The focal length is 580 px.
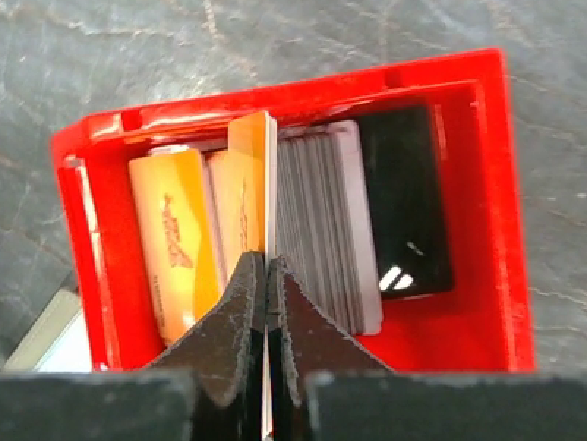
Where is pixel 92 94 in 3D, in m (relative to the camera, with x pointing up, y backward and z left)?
(0.061, -0.273, 0.097)

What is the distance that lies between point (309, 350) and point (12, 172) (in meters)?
0.245

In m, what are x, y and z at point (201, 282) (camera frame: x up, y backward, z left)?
(-0.026, -0.245, 0.039)

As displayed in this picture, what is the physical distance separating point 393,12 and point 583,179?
0.114m

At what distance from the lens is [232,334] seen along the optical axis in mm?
93

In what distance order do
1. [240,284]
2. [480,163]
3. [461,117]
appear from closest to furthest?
[240,284]
[480,163]
[461,117]

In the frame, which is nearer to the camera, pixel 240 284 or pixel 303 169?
pixel 240 284

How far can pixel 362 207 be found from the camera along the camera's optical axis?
0.732ft

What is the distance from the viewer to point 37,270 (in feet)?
0.943

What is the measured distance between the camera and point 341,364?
0.082 m

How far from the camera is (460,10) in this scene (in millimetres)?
254

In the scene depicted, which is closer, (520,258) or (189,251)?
(520,258)

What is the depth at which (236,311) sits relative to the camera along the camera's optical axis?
10.5 centimetres

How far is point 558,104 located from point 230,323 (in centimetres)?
21.5

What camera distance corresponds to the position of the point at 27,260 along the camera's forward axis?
28.7cm

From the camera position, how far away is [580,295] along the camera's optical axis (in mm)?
268
